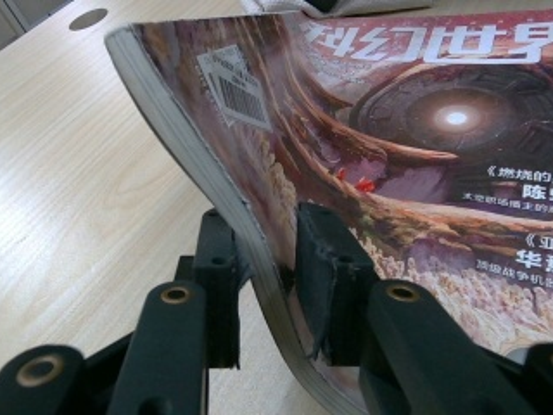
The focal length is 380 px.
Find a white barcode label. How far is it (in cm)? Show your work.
Position in the image: (235, 87)
Endpoints: (217, 51), (254, 125)
Size in the image = √((254 - 217)² + (125 - 51)²) = 83 px
Real size ≈ 2.9 cm
Distance from the camera = focal length · real size / size in the image = 380 · 2.9 / 83 = 13.3 cm
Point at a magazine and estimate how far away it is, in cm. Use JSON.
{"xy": [410, 121], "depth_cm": 19.8}
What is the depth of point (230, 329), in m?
0.08
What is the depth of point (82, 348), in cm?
17.2
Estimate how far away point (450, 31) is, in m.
0.24
